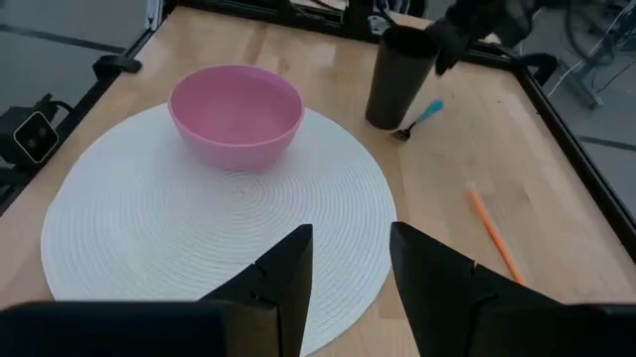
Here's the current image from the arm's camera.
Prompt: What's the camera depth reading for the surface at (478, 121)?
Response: 549 millimeters.

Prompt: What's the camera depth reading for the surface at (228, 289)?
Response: 62 millimeters.

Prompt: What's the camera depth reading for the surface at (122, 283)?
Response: 281 millimeters.

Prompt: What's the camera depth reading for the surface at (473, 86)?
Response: 624 millimeters.

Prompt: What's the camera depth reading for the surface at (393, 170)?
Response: 437 millimeters.

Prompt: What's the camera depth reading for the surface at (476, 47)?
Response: 708 millimeters.

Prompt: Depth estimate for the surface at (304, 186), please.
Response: 387 millimeters.

